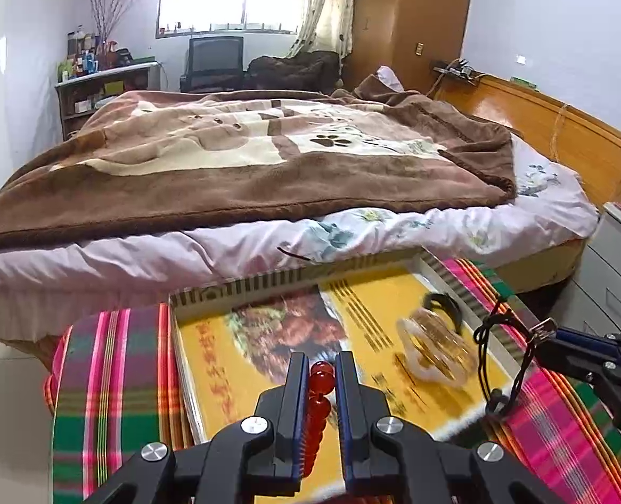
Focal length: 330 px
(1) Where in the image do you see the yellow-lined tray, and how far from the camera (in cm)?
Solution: (x=232, y=367), 29 centimetres
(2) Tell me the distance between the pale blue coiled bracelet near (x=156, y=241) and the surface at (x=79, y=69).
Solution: I can't spot any pale blue coiled bracelet.
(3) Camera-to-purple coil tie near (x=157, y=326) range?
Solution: The camera can't see the purple coil tie from here.
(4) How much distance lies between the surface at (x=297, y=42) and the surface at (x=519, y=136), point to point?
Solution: 181 centimetres
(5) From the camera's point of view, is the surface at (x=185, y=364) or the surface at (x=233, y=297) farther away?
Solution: The surface at (x=233, y=297)
